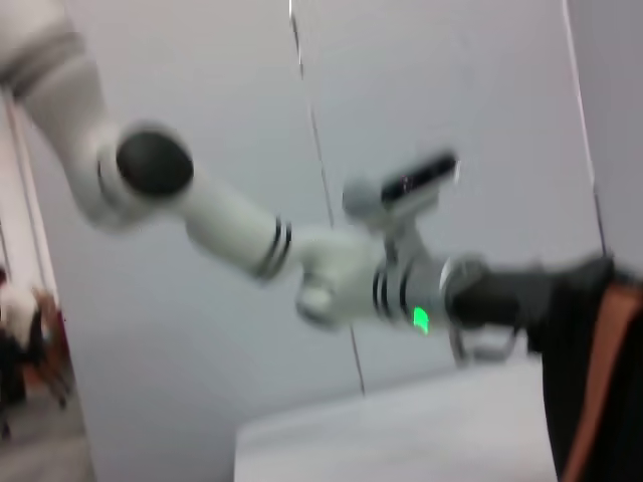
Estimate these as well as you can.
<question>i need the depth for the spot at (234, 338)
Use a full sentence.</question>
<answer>The spot at (234, 338) sits 88.2 cm from the camera.</answer>
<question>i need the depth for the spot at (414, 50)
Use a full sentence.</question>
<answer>The spot at (414, 50) sits 87.7 cm from the camera.</answer>
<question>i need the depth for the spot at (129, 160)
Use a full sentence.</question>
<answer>The spot at (129, 160) sits 46.2 cm from the camera.</answer>
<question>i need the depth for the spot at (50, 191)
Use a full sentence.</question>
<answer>The spot at (50, 191) sits 84.7 cm from the camera.</answer>
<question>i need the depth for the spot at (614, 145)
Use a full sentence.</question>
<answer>The spot at (614, 145) sits 86.1 cm from the camera.</answer>
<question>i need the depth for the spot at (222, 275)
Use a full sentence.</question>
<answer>The spot at (222, 275) sits 87.5 cm from the camera.</answer>
